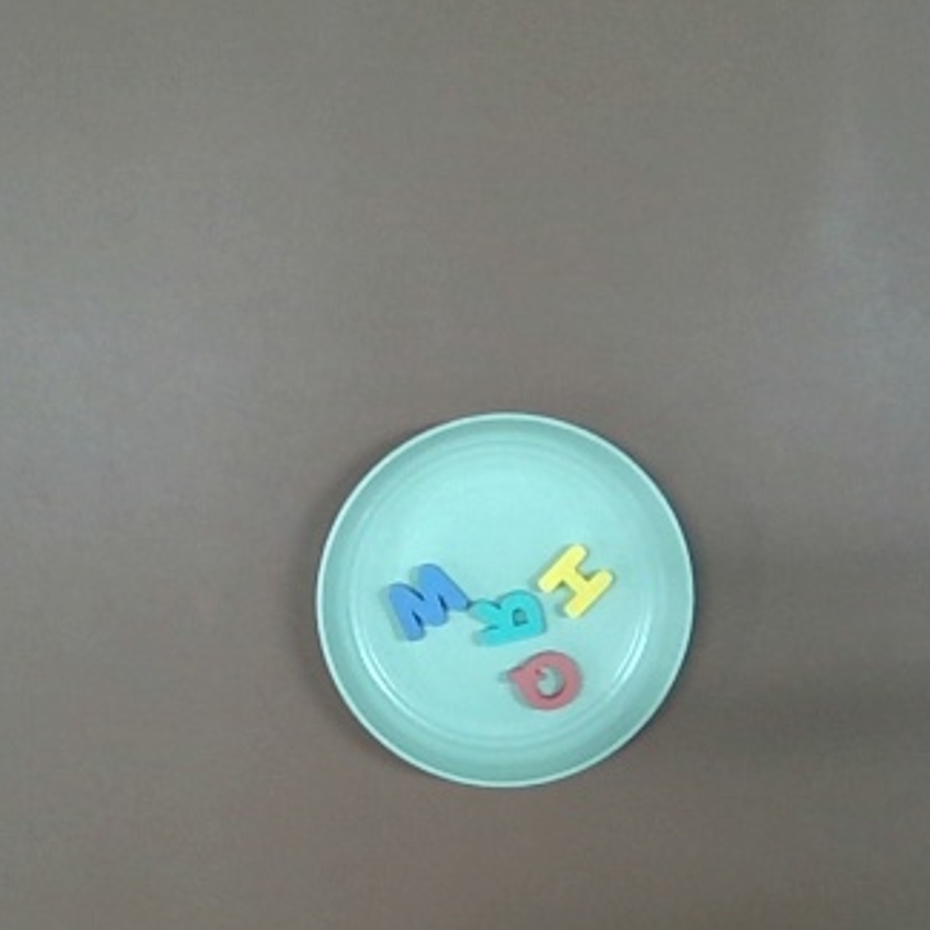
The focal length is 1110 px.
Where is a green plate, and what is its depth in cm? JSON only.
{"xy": [505, 733], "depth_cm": 61.8}
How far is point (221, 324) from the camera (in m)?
0.590
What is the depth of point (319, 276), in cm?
58.9
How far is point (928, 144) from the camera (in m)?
0.590
